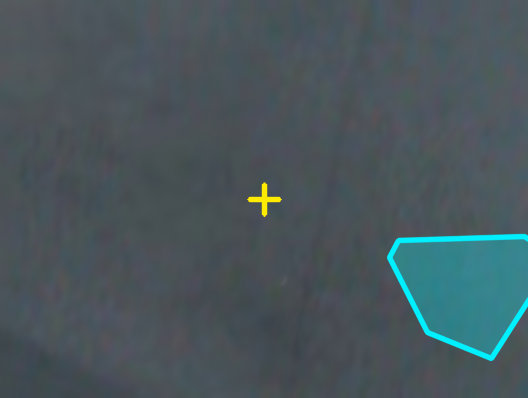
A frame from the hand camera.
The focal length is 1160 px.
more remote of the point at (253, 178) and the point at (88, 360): The point at (253, 178)
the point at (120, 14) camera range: 370mm
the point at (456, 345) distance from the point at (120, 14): 153mm
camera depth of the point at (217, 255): 353mm
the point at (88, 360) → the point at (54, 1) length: 116mm
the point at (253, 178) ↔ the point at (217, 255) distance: 33mm
